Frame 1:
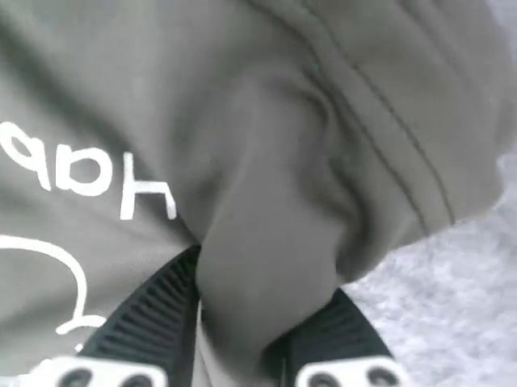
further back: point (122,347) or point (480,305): point (480,305)
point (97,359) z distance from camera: 76 mm
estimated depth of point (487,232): 110 mm
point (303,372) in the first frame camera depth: 75 mm
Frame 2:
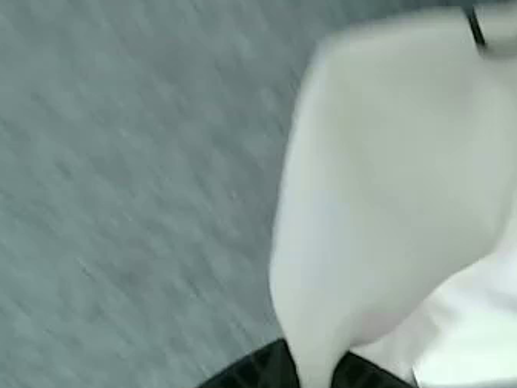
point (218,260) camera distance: 303 mm
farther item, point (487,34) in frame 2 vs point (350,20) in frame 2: point (350,20) in frame 2
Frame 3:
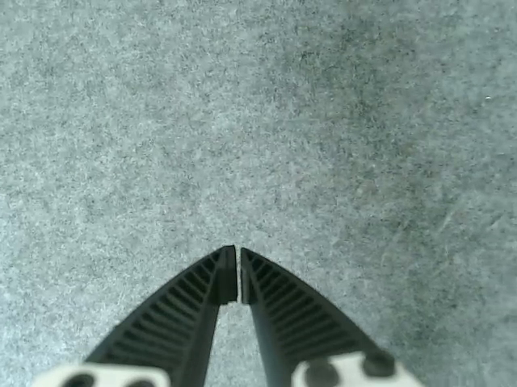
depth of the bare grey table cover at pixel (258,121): 249 mm
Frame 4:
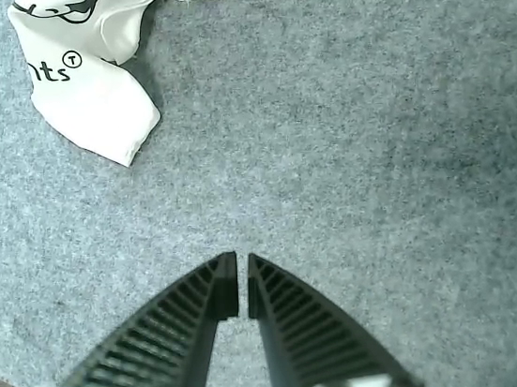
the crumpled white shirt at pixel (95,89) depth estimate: 292 mm
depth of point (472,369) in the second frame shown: 239 mm
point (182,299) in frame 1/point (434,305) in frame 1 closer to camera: point (182,299) in frame 1
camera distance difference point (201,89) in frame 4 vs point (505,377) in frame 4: 61 mm
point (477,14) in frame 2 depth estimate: 245 mm
